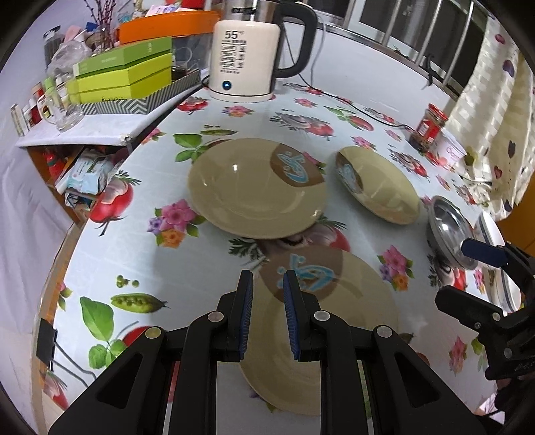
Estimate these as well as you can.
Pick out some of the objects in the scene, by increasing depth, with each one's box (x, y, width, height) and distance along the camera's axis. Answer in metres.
beige plate: [240, 246, 158, 169]; 0.173 m
beige plate: [189, 139, 138, 100]; 0.222 m
beige plate: [336, 146, 84, 79]; 0.268 m
zigzag patterned tray: [81, 70, 120, 45]; 0.292 m
green box: [75, 67, 96, 37]; 0.293 m

